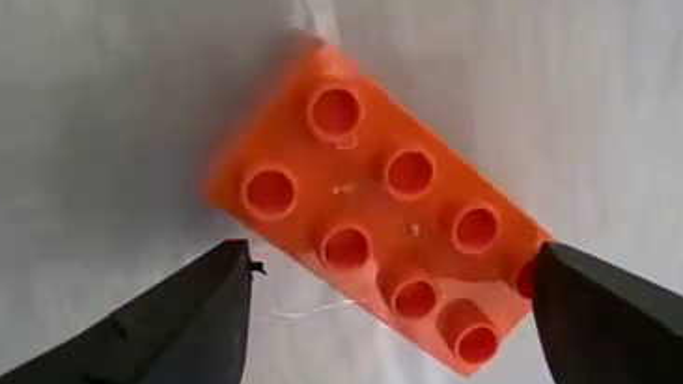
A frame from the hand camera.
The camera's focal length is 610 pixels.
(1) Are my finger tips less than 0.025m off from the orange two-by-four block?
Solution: Yes.
